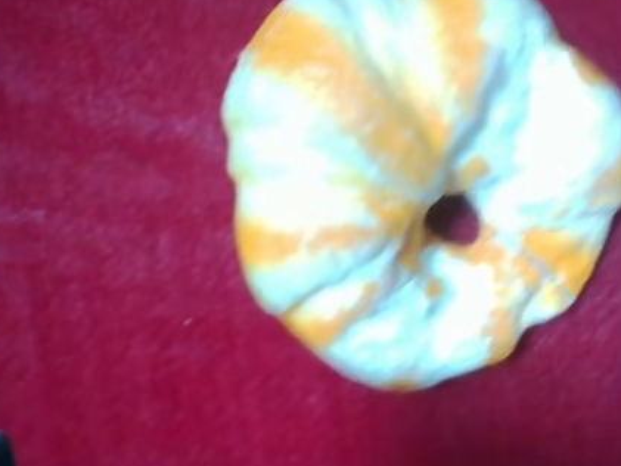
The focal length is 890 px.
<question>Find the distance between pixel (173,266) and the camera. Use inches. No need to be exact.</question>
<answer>10 inches</answer>
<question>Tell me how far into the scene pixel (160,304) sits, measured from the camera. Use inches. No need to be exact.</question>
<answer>10 inches</answer>
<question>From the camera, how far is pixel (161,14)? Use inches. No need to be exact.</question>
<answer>10 inches</answer>
